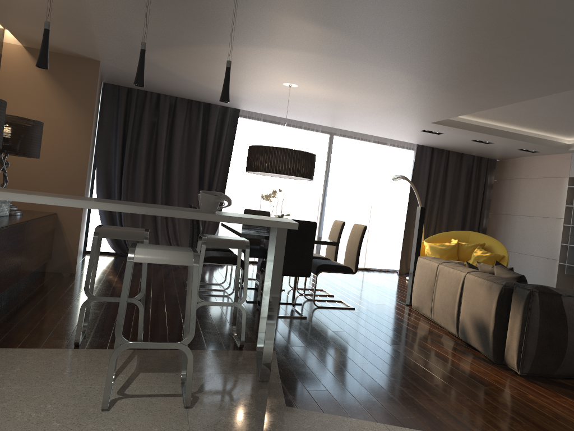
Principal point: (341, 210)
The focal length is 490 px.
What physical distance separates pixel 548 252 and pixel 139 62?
7.56 meters

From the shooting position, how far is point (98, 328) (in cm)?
376

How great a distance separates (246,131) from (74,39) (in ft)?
11.8

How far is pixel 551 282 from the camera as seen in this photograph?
8.31 m

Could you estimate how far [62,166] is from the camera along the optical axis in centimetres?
568

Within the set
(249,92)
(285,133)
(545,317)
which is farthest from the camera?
(285,133)

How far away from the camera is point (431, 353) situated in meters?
4.15

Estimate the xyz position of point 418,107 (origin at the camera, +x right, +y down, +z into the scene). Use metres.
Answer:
(0.97, -1.29, 6.19)

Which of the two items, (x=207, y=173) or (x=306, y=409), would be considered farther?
(x=207, y=173)

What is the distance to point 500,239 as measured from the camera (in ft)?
32.1

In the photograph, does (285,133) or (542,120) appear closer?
(542,120)

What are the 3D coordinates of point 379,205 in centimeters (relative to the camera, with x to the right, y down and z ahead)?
(73, -11, 953)

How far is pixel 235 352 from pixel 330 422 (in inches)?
47.2

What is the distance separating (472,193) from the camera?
32.9 ft

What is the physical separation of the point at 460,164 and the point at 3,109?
799 centimetres

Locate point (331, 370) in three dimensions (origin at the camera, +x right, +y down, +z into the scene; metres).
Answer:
(-0.07, 1.11, 3.41)

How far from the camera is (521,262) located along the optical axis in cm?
904

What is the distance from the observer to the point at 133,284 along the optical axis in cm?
555

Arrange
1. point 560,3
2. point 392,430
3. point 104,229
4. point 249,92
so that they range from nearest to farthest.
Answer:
point 392,430, point 560,3, point 104,229, point 249,92

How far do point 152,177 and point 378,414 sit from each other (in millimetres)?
5956

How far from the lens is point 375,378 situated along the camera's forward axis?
3.36 meters

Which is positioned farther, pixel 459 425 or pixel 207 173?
pixel 207 173

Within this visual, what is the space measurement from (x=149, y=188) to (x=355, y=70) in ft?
13.8
